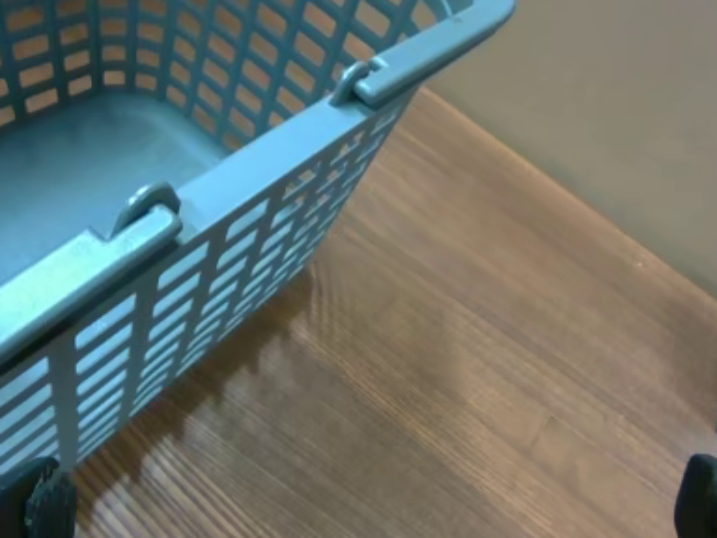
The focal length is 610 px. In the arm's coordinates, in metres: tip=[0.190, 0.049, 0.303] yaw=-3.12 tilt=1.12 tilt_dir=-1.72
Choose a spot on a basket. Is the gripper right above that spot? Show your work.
Basket: at (245, 161)
Spot straight below the gripper: below the image
Error right in the image: about -0.026 m
Error up in the image: about 0.114 m
Image right, in the arm's axes = (cos(yaw), sin(yaw)) = (cos(-3.12), sin(-3.12)) = (-1.000, -0.022)
Image up, in the arm's axes = (-sin(yaw), cos(yaw)) = (0.022, -1.000)
Move = error right * image right + error up * image up = -0.026 * (-1.000, -0.022) + 0.114 * (0.022, -1.000) = (0.029, -0.113) m
Goal = tip + move = (0.190, 0.049) + (0.029, -0.113) = (0.219, -0.064) m
Distance to move = sqrt(0.029^2 + (-0.113)^2) = 0.117 m
Lined up (within 0.02 m)? 0.117 >= 0.02, so no
